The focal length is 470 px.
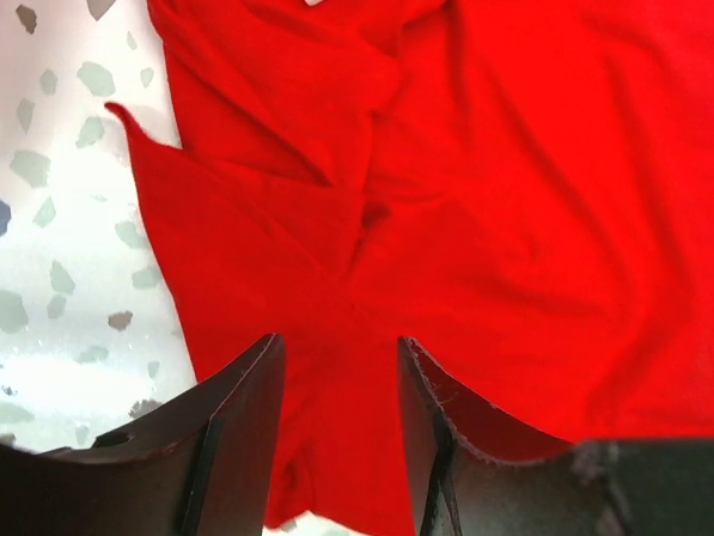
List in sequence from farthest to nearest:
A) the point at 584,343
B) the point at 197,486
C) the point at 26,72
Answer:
the point at 584,343, the point at 26,72, the point at 197,486

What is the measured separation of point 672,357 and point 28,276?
0.380 meters

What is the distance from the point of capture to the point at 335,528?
0.825 ft

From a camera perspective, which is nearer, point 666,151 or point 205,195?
point 205,195

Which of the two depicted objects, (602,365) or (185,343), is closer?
(185,343)

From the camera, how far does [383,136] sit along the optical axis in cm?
25.2

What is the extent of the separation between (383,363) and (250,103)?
5.85 inches

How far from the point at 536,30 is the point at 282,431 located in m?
0.271

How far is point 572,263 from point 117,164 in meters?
0.259

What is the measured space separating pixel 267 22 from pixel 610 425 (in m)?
0.311

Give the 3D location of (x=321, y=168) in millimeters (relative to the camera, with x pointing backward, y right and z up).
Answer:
(-232, -18, 50)

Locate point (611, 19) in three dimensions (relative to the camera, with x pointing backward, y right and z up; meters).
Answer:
(-0.294, 0.164, 0.160)

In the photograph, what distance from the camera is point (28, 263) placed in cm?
21.3

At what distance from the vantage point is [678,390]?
12.22 inches

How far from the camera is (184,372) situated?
0.757 feet

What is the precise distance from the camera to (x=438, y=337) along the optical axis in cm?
26.2

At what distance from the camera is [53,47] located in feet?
0.704

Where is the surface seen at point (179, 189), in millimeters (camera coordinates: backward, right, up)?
(-221, -84, 37)

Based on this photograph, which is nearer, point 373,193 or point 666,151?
point 373,193

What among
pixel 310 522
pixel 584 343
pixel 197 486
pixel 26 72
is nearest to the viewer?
pixel 197 486

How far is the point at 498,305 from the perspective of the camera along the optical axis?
0.271 meters

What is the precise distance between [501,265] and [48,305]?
23.4 cm

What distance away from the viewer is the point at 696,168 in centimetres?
31.4
